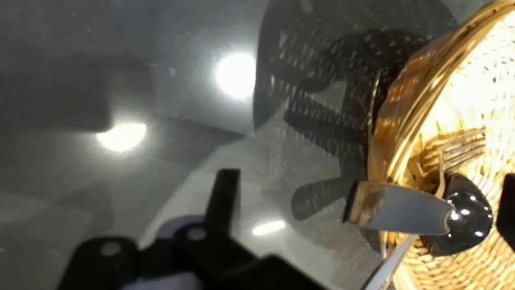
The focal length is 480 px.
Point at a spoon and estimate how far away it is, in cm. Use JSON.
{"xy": [471, 217], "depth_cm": 32.1}
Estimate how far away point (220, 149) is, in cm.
23.2
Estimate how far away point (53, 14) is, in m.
0.174
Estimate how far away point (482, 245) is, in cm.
35.3
